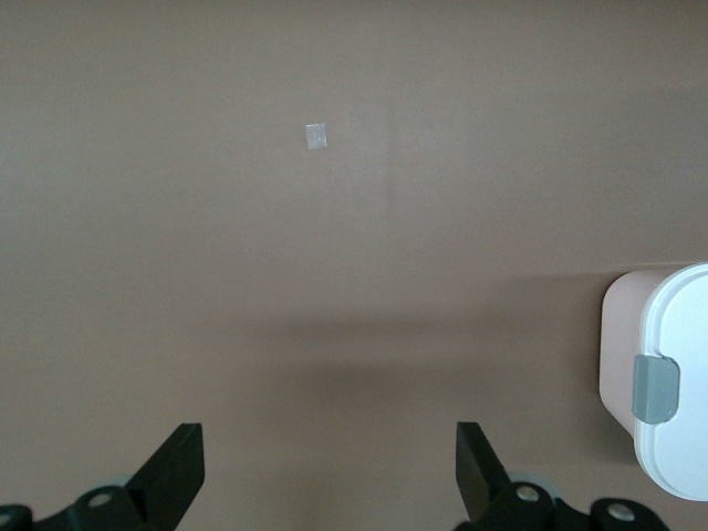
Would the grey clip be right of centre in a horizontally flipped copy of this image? No
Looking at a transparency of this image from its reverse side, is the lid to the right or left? Left
